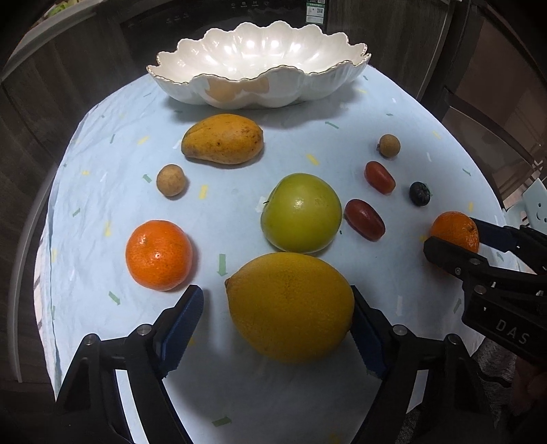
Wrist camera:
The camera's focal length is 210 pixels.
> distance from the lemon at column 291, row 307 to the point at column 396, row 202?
13.3 cm
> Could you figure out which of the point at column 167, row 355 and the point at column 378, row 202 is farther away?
the point at column 378, row 202
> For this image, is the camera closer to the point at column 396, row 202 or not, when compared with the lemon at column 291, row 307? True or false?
false
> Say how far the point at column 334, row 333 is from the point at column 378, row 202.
11.6 cm
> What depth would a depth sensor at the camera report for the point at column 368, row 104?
21.2 cm
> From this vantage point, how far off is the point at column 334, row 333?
7.9 cm
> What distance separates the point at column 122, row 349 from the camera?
5.7 cm
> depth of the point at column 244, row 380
10.4 cm
